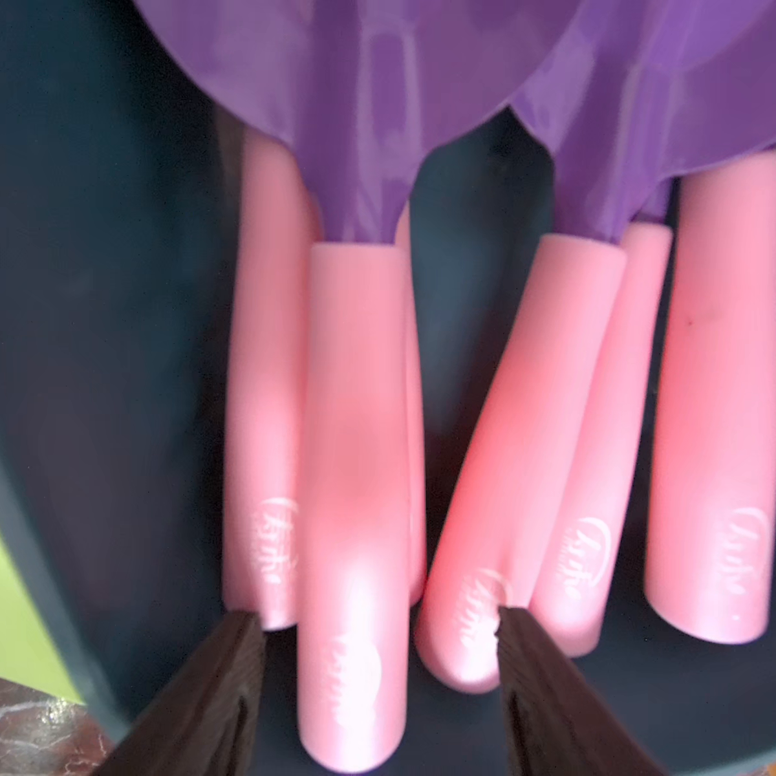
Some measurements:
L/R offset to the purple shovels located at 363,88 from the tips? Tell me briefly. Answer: Just about 0.002 m left.
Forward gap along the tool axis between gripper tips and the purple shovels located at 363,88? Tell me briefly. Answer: About 0.022 m.
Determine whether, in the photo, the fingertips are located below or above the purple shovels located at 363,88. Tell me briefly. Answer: The fingertips appear below the purple shovels located at 363,88 in the photo.
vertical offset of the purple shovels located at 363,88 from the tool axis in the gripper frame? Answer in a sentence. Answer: Shift 0.097 m up to line up.
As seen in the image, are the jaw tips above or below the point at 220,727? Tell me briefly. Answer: In the image, the jaw tips are above the point at 220,727.
